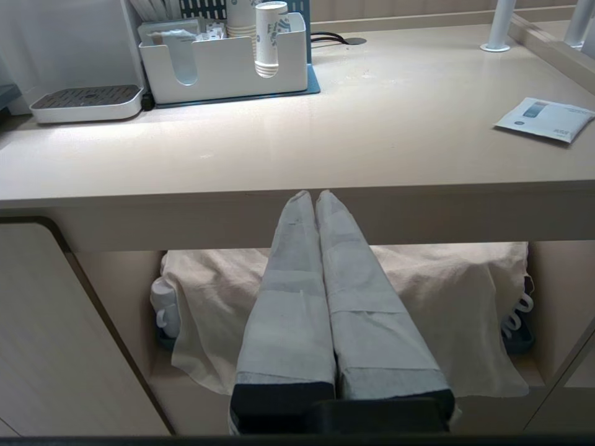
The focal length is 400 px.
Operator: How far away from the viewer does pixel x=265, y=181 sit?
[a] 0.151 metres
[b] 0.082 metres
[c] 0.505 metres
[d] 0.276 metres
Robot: [c]
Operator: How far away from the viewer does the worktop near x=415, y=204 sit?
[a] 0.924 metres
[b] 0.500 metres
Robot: [b]
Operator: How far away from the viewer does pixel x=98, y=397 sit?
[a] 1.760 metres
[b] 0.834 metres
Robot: [b]
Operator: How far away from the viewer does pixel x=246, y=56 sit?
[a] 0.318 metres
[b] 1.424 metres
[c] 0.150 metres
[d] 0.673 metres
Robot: [d]
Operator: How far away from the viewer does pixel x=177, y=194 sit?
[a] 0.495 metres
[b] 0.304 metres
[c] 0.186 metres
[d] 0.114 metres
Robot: [a]
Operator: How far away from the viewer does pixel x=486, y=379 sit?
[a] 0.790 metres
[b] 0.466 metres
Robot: [a]
